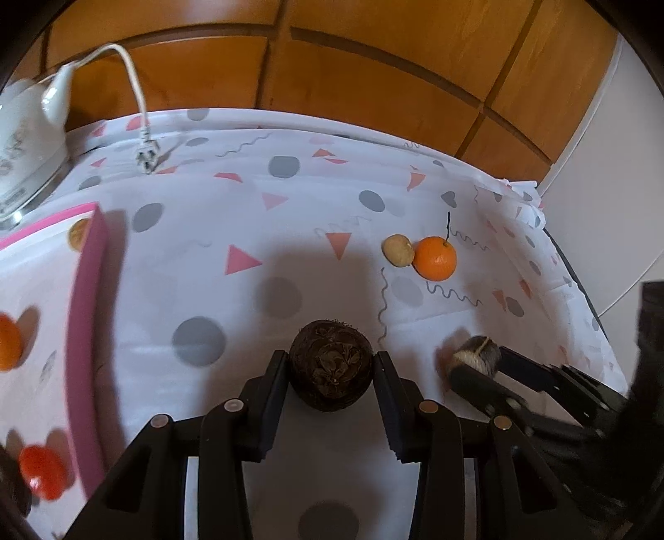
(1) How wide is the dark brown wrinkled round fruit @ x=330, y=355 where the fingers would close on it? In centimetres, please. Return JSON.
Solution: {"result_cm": 3.8}
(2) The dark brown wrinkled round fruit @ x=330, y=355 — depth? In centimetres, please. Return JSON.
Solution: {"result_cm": 11.1}
